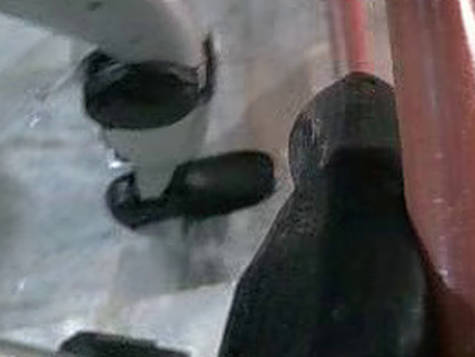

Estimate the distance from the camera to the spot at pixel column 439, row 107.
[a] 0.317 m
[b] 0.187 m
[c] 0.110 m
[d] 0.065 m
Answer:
d
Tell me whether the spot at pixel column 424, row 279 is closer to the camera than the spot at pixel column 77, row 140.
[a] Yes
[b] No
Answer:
a
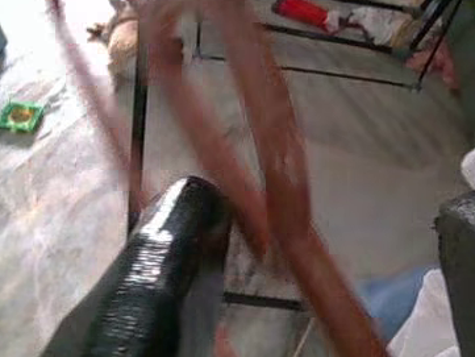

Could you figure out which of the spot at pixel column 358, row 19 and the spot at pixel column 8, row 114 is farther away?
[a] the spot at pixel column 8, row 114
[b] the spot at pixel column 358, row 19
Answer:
b
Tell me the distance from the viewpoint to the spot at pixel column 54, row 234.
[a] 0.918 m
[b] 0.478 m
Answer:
a
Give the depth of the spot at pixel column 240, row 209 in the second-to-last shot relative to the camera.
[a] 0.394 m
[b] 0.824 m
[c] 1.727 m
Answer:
b
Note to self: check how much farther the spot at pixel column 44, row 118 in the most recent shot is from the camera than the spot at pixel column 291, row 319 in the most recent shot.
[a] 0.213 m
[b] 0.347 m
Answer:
a
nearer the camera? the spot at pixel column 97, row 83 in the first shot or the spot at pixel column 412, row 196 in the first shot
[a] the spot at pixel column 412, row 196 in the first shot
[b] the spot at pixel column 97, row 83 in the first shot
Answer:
a
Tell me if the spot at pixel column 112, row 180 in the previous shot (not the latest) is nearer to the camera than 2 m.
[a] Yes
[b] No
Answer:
a
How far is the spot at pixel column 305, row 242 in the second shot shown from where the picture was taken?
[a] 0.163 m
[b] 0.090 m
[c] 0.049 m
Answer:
b
